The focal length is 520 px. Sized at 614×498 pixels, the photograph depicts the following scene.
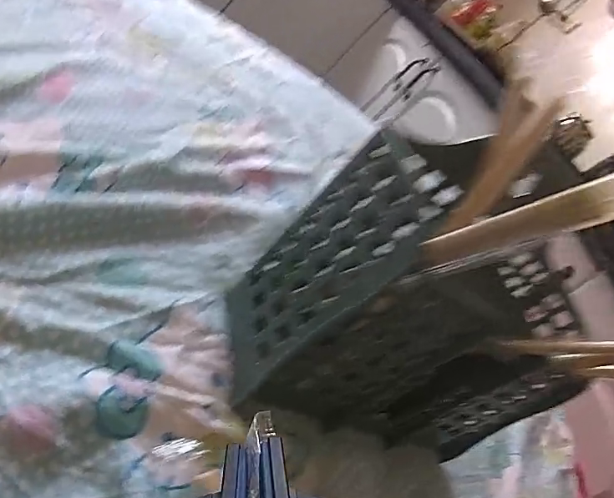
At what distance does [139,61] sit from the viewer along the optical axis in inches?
14.28

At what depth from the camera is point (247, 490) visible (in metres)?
0.097

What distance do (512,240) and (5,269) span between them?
0.591 ft

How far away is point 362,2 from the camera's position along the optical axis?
1.540 meters

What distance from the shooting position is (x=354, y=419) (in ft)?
0.830

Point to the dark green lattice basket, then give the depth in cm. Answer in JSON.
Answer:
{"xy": [355, 301], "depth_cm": 18.3}

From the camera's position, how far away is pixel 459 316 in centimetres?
19.6

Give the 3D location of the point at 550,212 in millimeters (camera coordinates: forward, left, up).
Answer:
(130, -67, 12)

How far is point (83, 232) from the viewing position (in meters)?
0.217

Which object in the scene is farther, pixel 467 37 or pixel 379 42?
pixel 379 42

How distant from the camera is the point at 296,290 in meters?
0.216

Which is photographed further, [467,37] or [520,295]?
[467,37]

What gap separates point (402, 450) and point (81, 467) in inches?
7.57

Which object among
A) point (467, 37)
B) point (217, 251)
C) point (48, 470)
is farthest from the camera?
point (467, 37)

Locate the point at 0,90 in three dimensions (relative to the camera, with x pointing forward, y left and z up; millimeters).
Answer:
(236, 161, 94)

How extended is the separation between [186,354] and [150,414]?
0.128ft

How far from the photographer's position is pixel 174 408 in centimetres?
19.0

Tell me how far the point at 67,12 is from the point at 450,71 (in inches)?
40.46
